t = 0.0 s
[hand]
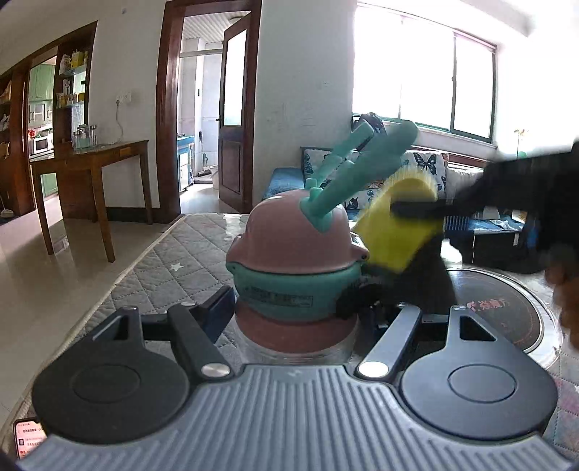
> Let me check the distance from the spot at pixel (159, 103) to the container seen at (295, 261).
8.0 feet.
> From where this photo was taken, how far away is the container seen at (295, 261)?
0.3 feet.
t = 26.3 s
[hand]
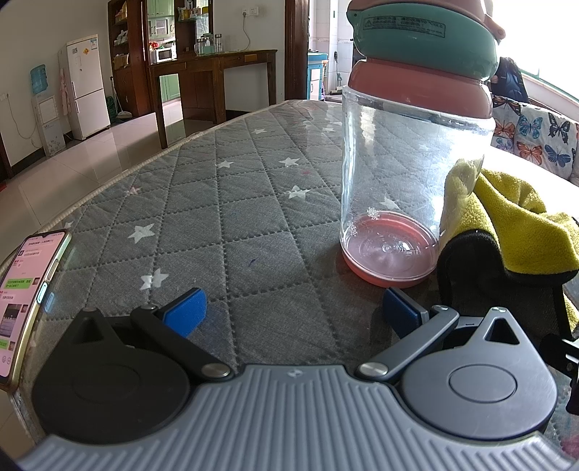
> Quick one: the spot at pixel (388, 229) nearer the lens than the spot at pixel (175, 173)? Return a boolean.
True
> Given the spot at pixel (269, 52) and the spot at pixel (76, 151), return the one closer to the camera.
The spot at pixel (269, 52).
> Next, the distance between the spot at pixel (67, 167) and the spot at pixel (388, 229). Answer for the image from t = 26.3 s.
10.6 feet.
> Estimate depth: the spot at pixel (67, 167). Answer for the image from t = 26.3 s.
6.8 feet.
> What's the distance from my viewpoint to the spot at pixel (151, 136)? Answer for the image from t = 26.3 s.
8.2 feet.
